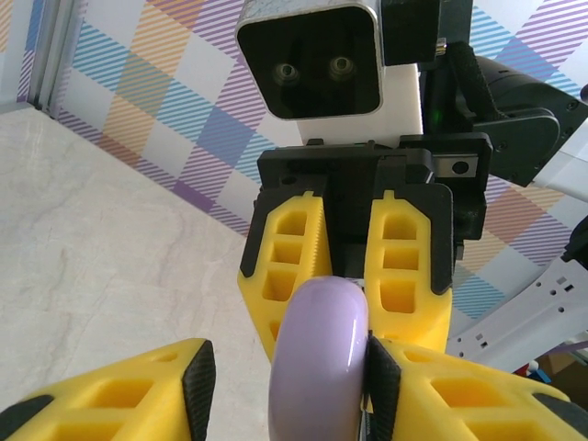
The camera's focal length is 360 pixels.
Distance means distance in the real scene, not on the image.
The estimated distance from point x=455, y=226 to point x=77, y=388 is 147 mm.
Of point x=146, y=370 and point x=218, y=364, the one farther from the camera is point x=218, y=364.
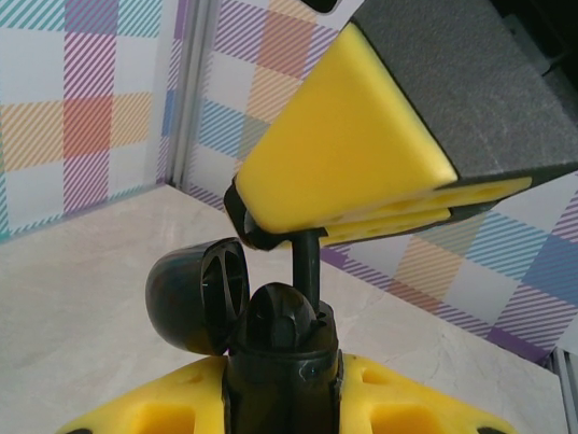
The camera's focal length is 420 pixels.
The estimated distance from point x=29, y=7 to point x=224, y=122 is 366 mm.
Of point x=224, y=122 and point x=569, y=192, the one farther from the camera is point x=224, y=122.
